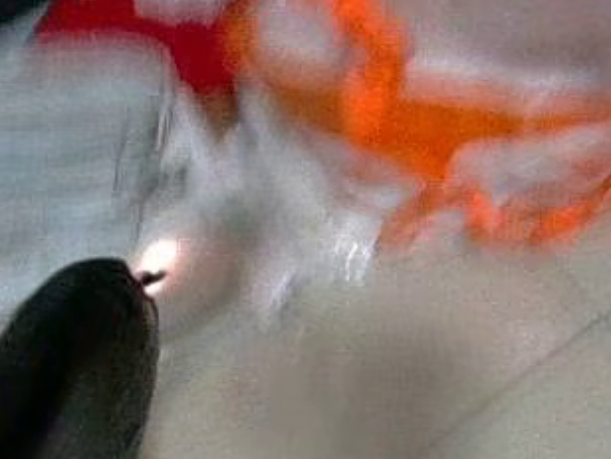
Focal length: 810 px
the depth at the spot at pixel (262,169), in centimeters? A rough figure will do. 85cm.
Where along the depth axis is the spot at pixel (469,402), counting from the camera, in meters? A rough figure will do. Approximately 0.77m.
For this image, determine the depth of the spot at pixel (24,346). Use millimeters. Looks like 80mm.
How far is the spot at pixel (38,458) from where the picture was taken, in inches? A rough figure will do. Its depth is about 3in.
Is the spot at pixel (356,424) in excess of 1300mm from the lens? No.
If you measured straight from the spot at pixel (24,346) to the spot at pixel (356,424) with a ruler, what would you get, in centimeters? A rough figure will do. Close to 74cm.
